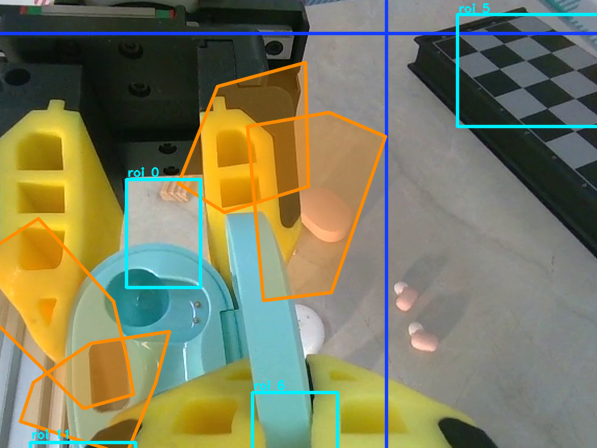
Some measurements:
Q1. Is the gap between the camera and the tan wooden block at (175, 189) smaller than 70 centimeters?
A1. Yes

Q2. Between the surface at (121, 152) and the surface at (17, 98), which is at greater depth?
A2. The surface at (121, 152)

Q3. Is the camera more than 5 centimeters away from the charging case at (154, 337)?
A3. Yes

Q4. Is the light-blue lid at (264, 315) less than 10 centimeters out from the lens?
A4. Yes

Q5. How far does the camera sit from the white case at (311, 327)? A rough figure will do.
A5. 34 centimeters

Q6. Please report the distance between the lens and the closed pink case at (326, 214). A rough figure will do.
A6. 40 centimeters

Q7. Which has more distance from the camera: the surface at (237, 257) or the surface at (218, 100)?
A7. The surface at (218, 100)

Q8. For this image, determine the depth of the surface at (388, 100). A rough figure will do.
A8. 53 centimeters

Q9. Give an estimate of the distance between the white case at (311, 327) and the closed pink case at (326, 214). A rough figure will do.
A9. 11 centimeters

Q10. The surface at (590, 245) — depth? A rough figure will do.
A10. 40 centimeters

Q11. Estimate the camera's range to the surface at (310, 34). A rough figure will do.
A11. 62 centimeters

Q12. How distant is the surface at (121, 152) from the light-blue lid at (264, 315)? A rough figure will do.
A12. 11 centimeters

